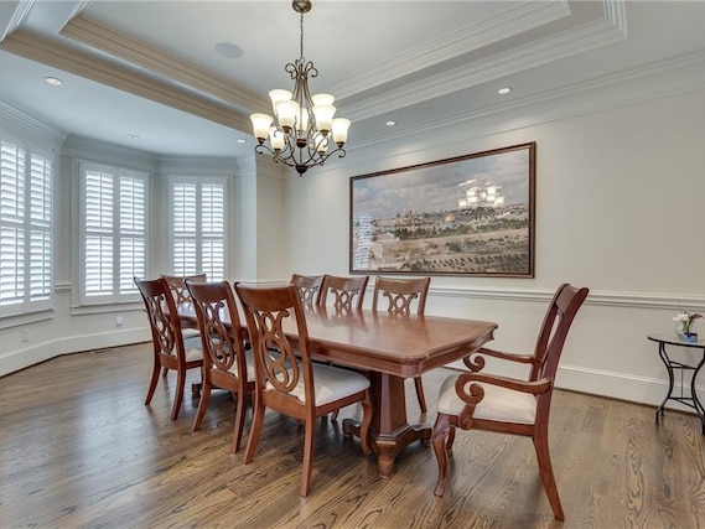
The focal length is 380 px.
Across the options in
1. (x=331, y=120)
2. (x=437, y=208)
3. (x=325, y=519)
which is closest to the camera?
(x=325, y=519)

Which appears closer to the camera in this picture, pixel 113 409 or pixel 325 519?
pixel 325 519

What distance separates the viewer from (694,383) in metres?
2.83

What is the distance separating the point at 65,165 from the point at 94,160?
33cm

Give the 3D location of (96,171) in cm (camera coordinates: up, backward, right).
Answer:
(120, -474, -331)

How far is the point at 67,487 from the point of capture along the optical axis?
1839mm

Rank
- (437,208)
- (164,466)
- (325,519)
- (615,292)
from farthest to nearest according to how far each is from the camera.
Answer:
(437,208) → (615,292) → (164,466) → (325,519)

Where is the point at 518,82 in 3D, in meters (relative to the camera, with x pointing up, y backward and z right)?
(1.56, -3.31, 1.41)

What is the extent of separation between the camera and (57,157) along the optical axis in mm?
4408

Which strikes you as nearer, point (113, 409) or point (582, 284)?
point (113, 409)

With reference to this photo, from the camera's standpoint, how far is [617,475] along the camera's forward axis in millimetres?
2084

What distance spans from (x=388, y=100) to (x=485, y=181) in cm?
126

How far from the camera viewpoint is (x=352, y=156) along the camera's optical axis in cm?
493

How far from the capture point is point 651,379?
3.10 m

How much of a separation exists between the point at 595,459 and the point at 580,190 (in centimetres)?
220

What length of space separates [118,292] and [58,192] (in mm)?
1414

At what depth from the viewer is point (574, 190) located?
135 inches

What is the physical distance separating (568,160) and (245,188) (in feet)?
13.4

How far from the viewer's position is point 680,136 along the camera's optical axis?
3.02 meters

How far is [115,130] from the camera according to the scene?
170 inches

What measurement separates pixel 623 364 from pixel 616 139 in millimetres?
1861

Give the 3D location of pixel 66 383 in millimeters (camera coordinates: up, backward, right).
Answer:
(-1102, -3398, -2656)

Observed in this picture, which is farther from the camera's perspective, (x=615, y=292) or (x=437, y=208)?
(x=437, y=208)
